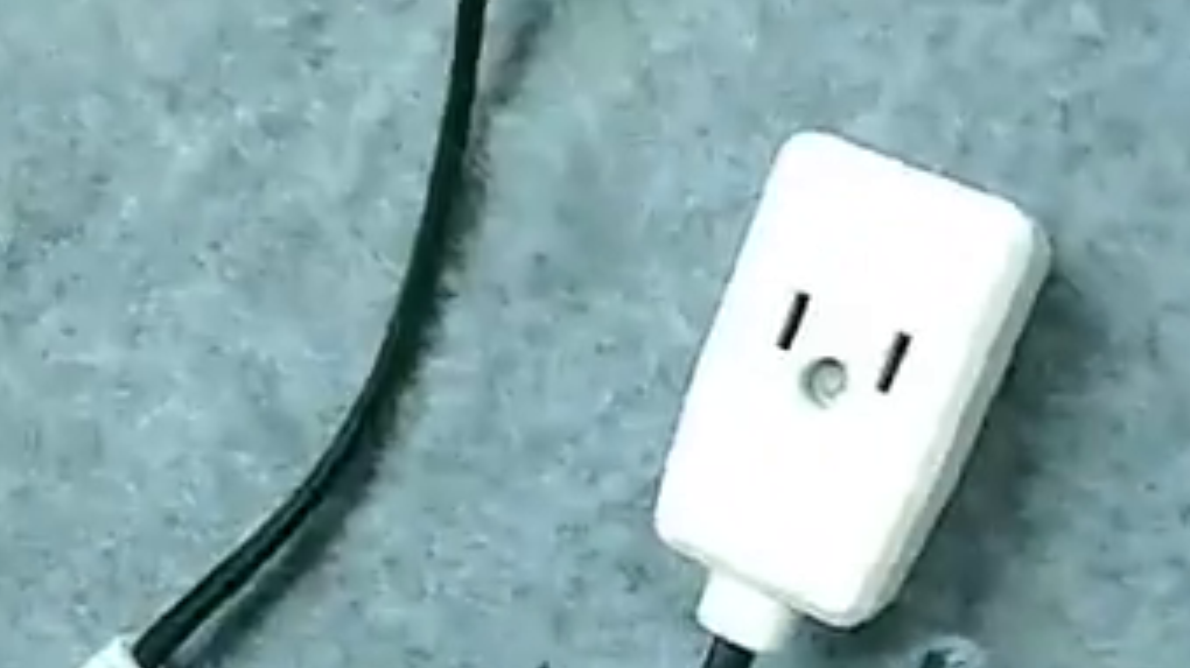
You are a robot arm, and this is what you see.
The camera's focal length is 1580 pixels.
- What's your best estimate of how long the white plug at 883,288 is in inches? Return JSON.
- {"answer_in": 2}
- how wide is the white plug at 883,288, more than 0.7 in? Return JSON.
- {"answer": true}
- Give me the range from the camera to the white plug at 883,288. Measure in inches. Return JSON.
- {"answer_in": 7}
